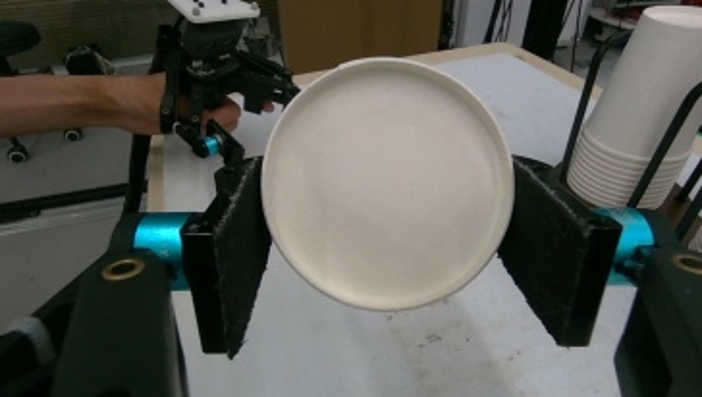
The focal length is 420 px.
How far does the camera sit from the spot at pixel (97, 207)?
143 cm.

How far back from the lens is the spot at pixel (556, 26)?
142 cm.

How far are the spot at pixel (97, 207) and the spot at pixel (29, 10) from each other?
155 cm.

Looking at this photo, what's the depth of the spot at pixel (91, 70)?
232 cm.

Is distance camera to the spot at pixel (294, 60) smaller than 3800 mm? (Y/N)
Y.

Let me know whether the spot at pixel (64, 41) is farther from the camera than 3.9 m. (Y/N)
N.

